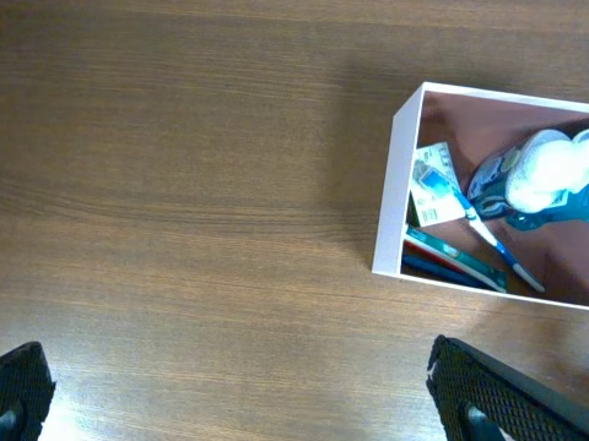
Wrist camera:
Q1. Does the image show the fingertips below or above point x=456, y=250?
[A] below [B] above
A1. A

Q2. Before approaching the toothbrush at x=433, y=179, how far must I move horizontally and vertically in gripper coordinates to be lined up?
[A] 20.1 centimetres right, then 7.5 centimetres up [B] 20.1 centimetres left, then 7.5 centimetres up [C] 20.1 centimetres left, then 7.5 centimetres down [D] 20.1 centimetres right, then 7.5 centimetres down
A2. D

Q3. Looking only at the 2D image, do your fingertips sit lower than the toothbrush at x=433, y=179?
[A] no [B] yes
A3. B

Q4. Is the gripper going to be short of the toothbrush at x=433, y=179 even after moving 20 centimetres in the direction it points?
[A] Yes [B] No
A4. A

